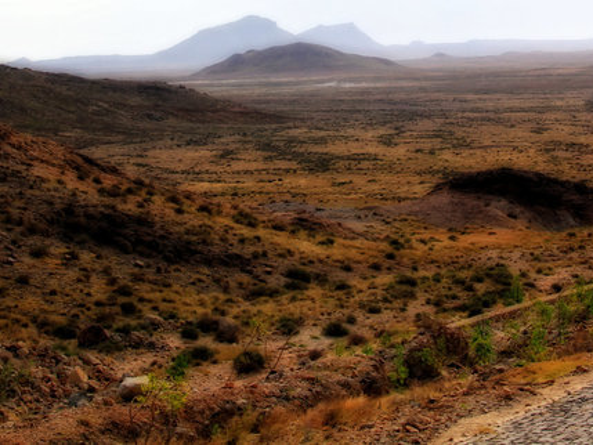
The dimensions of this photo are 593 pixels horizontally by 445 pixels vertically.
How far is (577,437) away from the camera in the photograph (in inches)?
378

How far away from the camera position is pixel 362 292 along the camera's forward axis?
22840 mm

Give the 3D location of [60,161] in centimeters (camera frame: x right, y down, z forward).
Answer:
(-899, -237, 3072)

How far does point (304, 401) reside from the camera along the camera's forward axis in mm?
12789

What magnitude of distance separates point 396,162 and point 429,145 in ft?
41.1

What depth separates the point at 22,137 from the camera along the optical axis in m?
32.5

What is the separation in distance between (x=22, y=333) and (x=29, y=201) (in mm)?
9386

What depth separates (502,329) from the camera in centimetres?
1760

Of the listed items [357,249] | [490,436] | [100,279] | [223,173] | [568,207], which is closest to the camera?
[490,436]

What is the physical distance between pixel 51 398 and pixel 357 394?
5238mm

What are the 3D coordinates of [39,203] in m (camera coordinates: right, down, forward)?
(-7.94, -0.58, 24.99)

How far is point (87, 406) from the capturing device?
13.0 metres

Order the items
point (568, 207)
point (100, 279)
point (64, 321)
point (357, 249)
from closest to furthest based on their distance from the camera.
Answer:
point (64, 321) < point (100, 279) < point (357, 249) < point (568, 207)

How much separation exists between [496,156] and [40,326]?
53308mm

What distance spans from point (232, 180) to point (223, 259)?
31.6 meters

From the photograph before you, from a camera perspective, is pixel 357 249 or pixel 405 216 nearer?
pixel 357 249

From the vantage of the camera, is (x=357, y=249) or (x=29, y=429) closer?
(x=29, y=429)

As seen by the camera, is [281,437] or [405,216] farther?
[405,216]

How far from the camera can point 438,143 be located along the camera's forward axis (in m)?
76.4

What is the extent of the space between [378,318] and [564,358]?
7.15 m

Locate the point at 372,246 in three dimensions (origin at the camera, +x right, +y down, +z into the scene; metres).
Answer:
(2.94, 0.92, 29.07)

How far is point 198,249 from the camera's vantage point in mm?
24938

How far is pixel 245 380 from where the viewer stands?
1459cm
